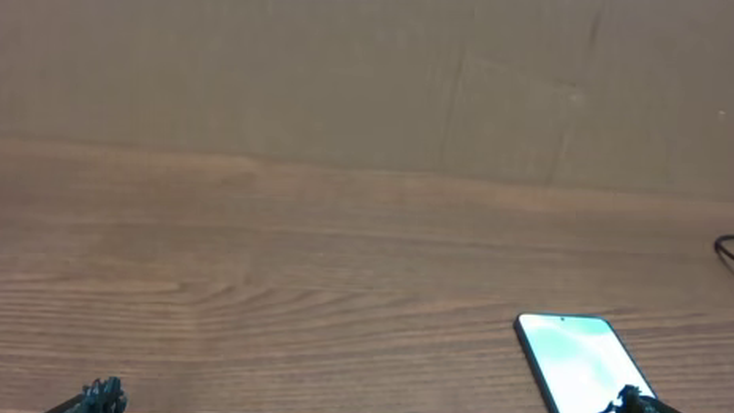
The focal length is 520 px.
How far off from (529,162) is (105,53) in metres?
0.50

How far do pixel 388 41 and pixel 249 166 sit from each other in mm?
207

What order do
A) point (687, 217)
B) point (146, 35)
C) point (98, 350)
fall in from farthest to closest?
point (687, 217) → point (146, 35) → point (98, 350)

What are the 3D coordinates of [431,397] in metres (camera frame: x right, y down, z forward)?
(0.040, 0.120, 0.316)

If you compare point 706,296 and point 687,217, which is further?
point 687,217

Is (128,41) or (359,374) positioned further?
(128,41)

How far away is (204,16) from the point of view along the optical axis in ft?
1.79

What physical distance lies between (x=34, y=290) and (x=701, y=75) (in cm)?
71.3

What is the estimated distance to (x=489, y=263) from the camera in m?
0.47

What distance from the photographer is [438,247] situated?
18.95 inches

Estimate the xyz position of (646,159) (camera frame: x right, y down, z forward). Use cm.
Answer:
(35.7, -6.0, 65.3)

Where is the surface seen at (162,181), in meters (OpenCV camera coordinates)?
(-0.210, -0.025, 0.531)

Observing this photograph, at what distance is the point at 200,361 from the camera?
320 millimetres

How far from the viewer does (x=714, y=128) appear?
641 millimetres

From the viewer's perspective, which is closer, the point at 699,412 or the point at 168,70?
the point at 699,412

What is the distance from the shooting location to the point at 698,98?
623 millimetres

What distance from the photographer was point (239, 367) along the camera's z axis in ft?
1.05

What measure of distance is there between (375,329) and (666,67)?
0.49 m

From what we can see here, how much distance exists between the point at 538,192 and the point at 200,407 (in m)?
0.47

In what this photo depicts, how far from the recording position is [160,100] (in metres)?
0.58

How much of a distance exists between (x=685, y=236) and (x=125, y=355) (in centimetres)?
57.1

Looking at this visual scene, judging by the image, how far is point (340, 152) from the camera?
0.62 m

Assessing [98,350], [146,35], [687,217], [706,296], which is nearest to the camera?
[98,350]
